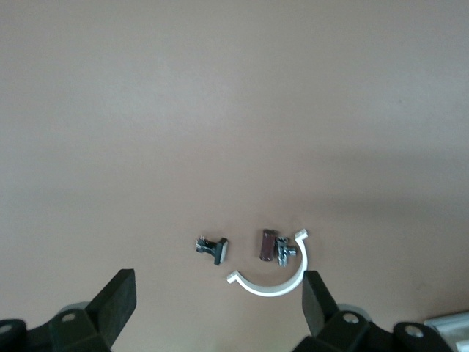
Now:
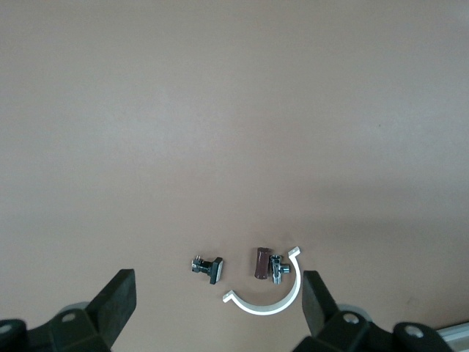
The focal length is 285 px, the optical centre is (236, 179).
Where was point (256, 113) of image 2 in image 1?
[264, 87]
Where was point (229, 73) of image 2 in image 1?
[235, 42]
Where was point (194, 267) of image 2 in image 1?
[198, 247]
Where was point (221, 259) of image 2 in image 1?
[226, 240]
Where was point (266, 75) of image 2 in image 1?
[276, 45]
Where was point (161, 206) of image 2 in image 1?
[164, 185]
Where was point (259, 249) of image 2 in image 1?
[264, 231]
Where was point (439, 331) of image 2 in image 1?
[449, 317]
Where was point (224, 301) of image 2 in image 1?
[229, 281]
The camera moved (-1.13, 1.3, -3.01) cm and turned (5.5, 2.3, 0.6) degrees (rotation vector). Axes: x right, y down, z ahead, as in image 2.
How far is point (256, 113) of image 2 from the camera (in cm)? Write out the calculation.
Match in image 1: (264, 87)
Lens distortion: small
Without the rotation = (264, 87) rotated by (-5.5, -2.3, -0.6) degrees = (251, 116)
Shift in x = 251 - 256 = -5 px, too small to triangulate
Estimated depth: about 59.2 cm
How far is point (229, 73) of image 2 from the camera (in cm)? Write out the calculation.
Match in image 1: (235, 42)
Lens distortion: small
Without the rotation = (235, 42) rotated by (-5.5, -2.3, -0.6) degrees = (223, 74)
Shift in x = 223 - 229 = -6 px, too small to triangulate
Estimated depth: about 58.7 cm
